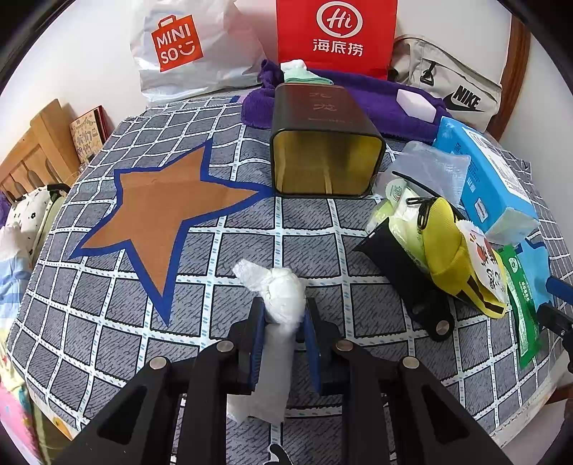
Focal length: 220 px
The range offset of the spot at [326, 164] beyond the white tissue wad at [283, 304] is 40 mm.
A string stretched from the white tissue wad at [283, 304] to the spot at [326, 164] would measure 101 mm.
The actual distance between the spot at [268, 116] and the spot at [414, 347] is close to 261 mm.
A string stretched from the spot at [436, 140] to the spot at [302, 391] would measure 316 mm.
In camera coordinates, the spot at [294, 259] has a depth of 143 mm.
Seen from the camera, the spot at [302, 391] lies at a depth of 101 mm.
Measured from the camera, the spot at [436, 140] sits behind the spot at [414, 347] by 102 mm.
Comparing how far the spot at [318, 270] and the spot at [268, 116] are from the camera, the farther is the spot at [268, 116].
